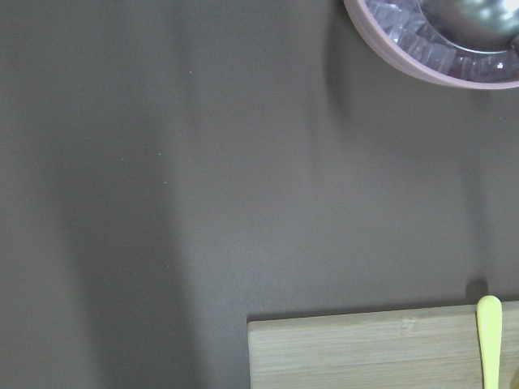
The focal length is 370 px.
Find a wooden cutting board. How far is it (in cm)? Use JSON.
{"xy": [422, 348], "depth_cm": 34.5}
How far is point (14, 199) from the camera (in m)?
0.32
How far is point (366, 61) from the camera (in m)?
0.32
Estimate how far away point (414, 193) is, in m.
0.34
